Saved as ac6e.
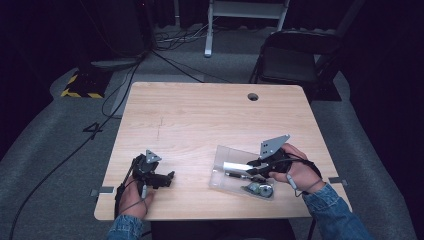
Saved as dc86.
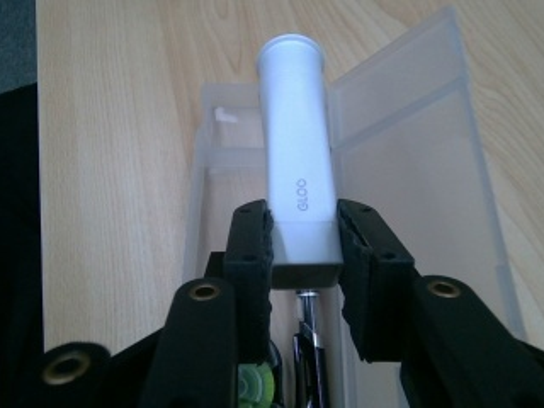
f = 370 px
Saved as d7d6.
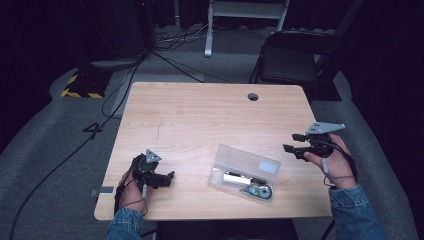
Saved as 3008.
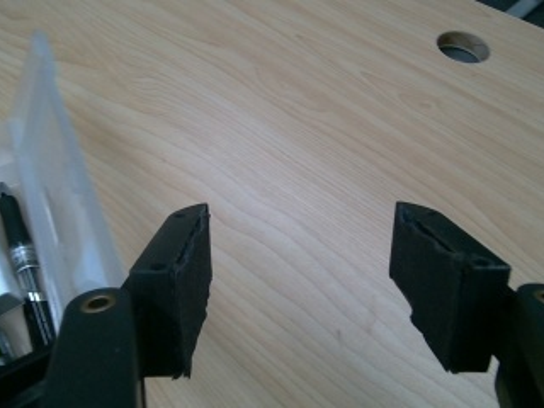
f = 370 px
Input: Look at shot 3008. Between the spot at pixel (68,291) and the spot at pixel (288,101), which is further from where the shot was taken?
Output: the spot at pixel (288,101)
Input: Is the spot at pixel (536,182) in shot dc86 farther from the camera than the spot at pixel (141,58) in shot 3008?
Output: no
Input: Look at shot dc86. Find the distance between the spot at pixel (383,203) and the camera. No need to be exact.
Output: 0.20 m
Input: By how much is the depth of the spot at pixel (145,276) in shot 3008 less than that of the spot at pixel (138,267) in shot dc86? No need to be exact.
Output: 0.12 m
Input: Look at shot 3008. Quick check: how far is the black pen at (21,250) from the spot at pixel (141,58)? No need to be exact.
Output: 0.19 m
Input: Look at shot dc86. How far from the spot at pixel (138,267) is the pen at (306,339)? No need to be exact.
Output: 0.09 m
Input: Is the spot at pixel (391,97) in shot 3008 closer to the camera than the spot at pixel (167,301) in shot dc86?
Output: no
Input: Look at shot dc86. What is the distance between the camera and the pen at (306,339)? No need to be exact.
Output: 0.17 m
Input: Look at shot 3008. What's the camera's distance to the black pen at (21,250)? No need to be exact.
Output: 0.21 m
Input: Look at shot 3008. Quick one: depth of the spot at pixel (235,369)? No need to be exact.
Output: 0.19 m
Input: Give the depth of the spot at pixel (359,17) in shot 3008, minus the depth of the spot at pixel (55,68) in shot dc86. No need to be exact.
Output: 0.13 m
